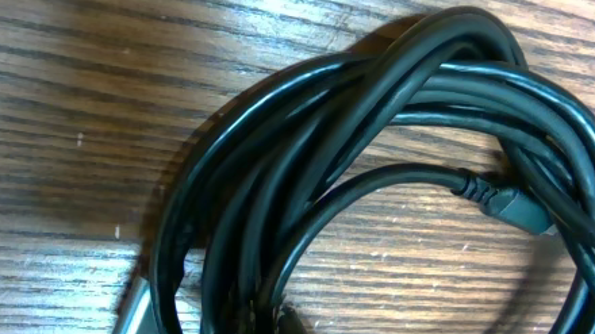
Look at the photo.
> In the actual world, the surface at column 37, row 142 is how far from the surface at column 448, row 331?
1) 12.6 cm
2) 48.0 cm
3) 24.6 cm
1) 12.6 cm
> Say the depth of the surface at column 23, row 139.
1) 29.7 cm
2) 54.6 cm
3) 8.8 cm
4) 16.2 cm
3) 8.8 cm
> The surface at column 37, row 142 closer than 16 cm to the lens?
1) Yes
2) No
1) Yes
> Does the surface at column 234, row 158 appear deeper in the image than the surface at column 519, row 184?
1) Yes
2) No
2) No
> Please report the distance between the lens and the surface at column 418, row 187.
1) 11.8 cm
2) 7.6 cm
1) 11.8 cm
